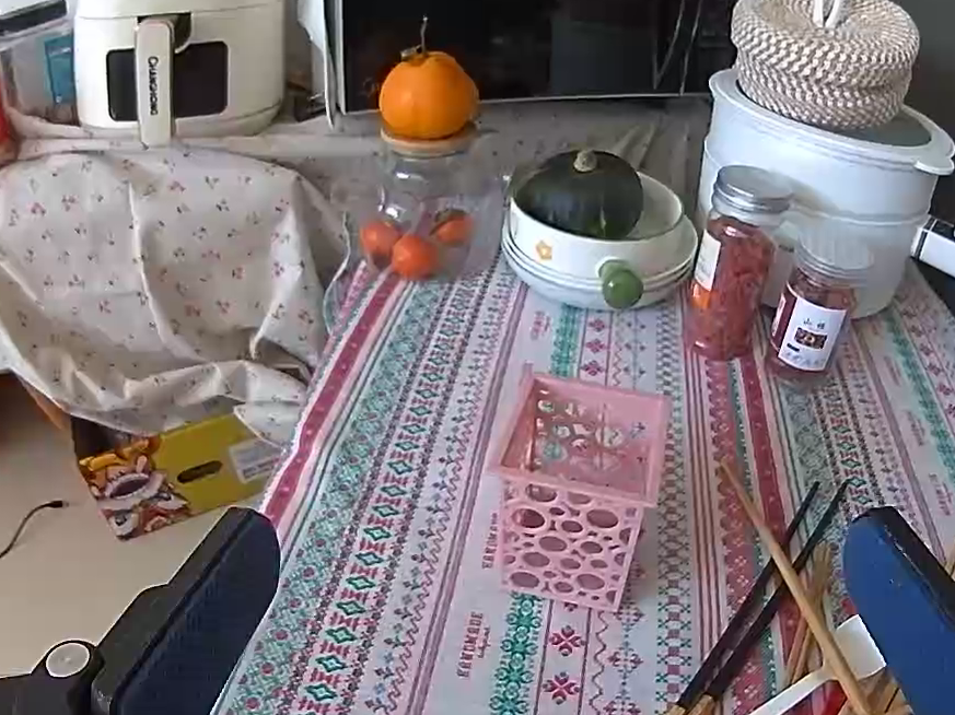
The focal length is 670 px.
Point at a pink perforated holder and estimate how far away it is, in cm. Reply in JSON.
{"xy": [583, 491], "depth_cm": 29.3}
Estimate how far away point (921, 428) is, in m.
0.494
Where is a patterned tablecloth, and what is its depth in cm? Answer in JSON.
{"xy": [414, 633], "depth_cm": 32.3}
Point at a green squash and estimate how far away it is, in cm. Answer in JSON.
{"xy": [594, 229], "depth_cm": 55.5}
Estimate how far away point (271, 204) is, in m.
0.607
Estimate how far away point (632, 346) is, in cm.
55.2
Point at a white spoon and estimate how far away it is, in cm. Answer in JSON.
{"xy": [780, 710], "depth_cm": 29.4}
